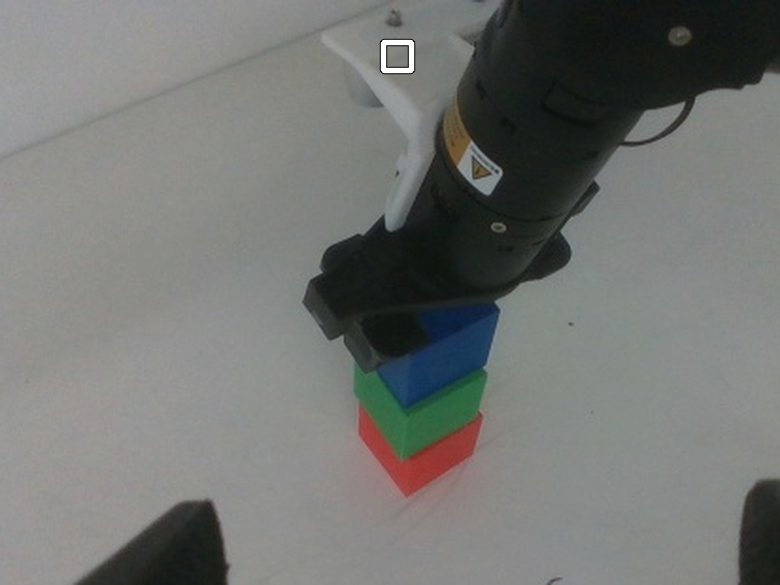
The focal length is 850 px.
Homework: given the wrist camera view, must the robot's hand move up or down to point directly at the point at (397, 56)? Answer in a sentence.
As shown by the wrist cam, the gripper reaches the point at (397, 56) in aim by moving up.

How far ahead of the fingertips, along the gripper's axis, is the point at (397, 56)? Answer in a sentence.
Along where the gripper points, the separation between its tips and the point at (397, 56) is 21.2 cm.

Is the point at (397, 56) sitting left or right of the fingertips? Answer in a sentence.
Aligning the TCP with the point at (397, 56) requires a shift to the left.

